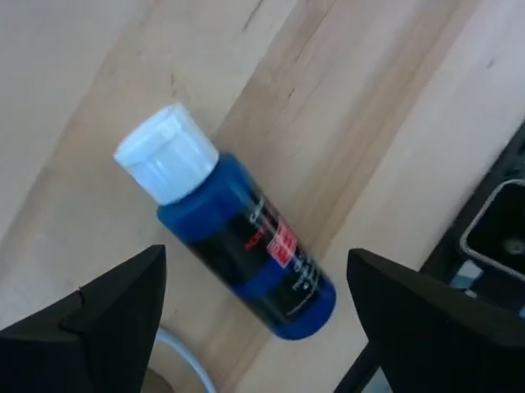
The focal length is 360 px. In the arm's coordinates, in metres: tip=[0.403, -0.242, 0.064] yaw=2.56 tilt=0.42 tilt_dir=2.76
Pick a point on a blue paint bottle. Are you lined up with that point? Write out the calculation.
Blue paint bottle: at (245, 251)
Spot straight below the gripper: (258, 261)
Gap right in the image ≈ -0.007 m
Gap up in the image ≈ 0.006 m
Image right, in the arm's axes = (cos(yaw), sin(yaw)) = (cos(2.56), sin(2.56)) = (-0.836, 0.549)
Image up, in the arm's axes = (-sin(yaw), cos(yaw)) = (-0.549, -0.836)
Move = gap right · image right + gap up · image up = -0.007 · (-0.836, 0.549) + 0.006 · (-0.549, -0.836) = (0.003, -0.009) m
Goal = tip + move = (0.403, -0.242) + (0.003, -0.009) = (0.406, -0.251) m
Distance to move = √(0.003² + (-0.009)²) = 0.009 m
Lined up (within 0.02 m)? 0.009 < 0.02, so yes
